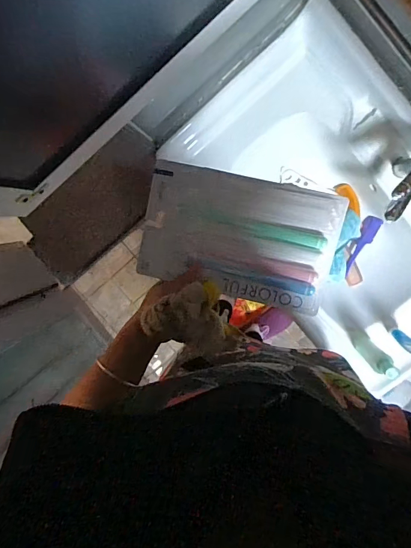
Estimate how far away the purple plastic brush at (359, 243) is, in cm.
103.4
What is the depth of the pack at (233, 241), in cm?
48.9
